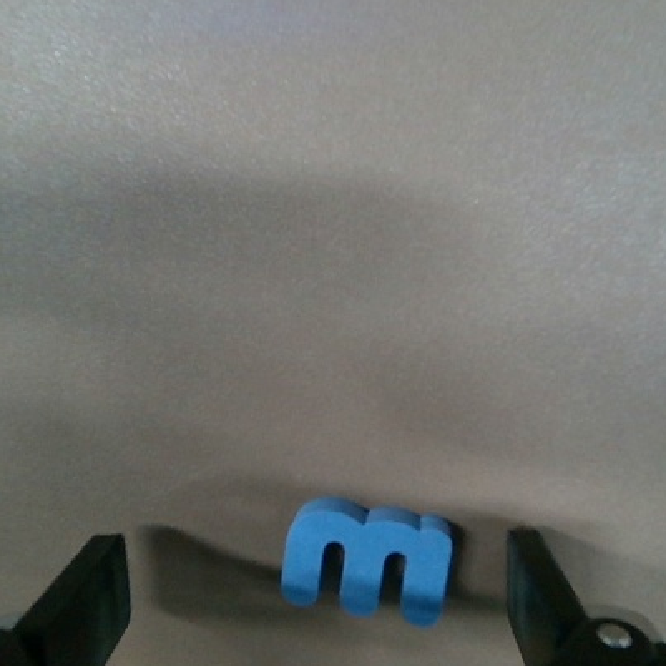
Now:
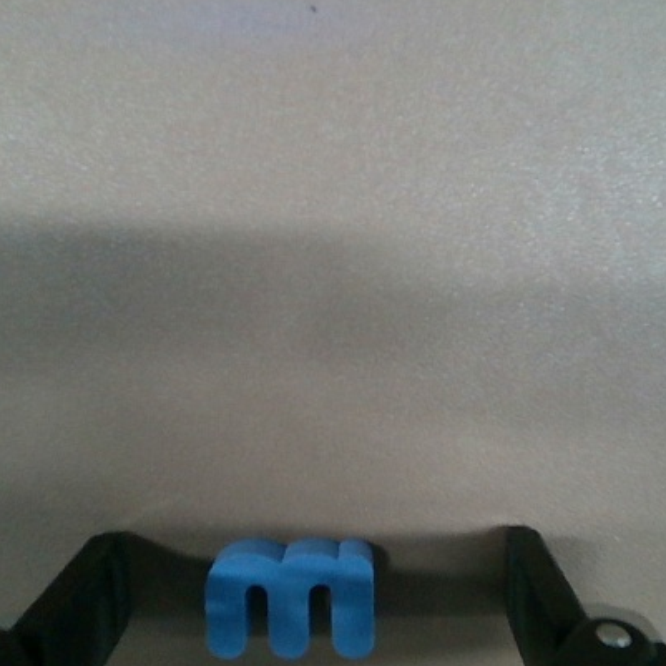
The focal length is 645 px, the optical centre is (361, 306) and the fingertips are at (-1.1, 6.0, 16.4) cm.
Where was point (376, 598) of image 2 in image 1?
[448, 574]
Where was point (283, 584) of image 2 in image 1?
[362, 546]
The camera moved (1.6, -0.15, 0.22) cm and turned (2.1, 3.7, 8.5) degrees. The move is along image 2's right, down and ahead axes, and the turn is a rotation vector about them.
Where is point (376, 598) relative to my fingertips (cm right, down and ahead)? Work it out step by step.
In image 1: (448, 574)
Lens distortion: small
Corrected for the turn = (448, 574) rotated by (-2.1, -3.7, -8.5) degrees = (448, 587)
Shift in x = 448 - 376 = 72 px
Pixels from centre = 448 - 361 = 87 px
Depth = (focal length × move right - pixels from centre × move ahead) / shift = (645 × 1.6 - 87 × 0.22) / 72 = (1032 - 19.14) / 72 = 1012.86 / 72 = 14.1 cm
Right of the camera = (x - centre x) × depth / focal length = (376 - 361) × 14.1 / 645 = 0.3 cm
Down from the camera = (y - centre y) × depth / focal length = (598 - 306) × 14.1 / 645 = 6.4 cm
Offset = (right, down, depth) - fingertips = (0.3, 6.4, 14.1) - (-1.1, 6.0, 16.4) = (1.4, 0.4, -2.3) cm
Between the fingers? yes
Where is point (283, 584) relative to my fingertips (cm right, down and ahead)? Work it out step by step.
In image 1: (362, 546)
Lens distortion: small
Corrected for the turn = (362, 546) rotated by (-2.1, -3.7, -8.5) degrees = (358, 574)
Shift in x = 358 - 283 = 75 px
Pixels from centre = 358 - 361 = -3 px
Depth = (focal length × move right - pixels from centre × move ahead) / shift = (645 × 1.6 - (-3) × 0.22) / 75 = (1032 - (-0.66)) / 75 = 1032.66 / 75 = 13.8 cm
Right of the camera = (x - centre x) × depth / focal length = (283 - 361) × 13.8 / 645 = -1.7 cm
Down from the camera = (y - centre y) × depth / focal length = (584 - 306) × 13.8 / 645 = 5.9 cm
Offset = (right, down, depth) - fingertips = (-1.7, 5.9, 13.8) - (-1.1, 6.0, 16.4) = (-0.6, -0.1, -2.6) cm
Between the fingers? maybe
